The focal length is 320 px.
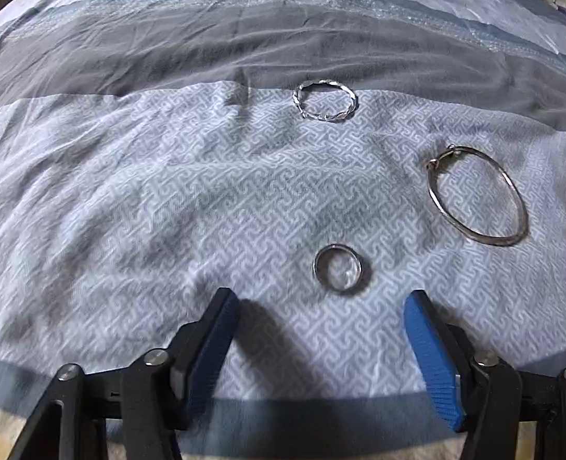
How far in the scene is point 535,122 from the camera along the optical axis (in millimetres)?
204

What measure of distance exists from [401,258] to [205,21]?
0.863 ft

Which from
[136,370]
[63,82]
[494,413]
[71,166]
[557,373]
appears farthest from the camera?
[63,82]

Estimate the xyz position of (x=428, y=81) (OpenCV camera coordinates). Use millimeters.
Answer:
(112, -116, 212)

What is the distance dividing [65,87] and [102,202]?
0.444 ft

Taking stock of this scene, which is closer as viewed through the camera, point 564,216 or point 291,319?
point 291,319

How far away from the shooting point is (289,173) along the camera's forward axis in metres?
0.154

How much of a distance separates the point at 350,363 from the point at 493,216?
0.374 ft

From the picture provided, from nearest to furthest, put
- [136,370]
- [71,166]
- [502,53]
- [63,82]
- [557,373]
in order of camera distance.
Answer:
[136,370] < [557,373] < [71,166] < [63,82] < [502,53]

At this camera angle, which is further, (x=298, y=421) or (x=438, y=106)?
(x=438, y=106)

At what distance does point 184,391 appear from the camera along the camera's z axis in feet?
0.223

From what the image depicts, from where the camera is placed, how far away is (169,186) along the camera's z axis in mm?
146

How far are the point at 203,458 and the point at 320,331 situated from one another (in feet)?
0.221

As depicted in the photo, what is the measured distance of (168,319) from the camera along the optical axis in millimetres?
116

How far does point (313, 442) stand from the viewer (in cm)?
9.7

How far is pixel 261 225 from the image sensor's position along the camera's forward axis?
0.139 metres

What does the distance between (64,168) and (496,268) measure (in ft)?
0.774

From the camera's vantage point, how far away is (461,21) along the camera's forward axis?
323 mm

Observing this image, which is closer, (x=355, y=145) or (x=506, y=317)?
(x=506, y=317)

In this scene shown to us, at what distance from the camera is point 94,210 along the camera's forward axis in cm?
13.6

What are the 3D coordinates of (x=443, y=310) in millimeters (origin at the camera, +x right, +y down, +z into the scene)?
(67, 35, 121)

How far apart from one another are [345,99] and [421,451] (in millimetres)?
196

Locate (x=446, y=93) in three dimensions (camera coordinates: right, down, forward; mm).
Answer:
(124, -105, 206)
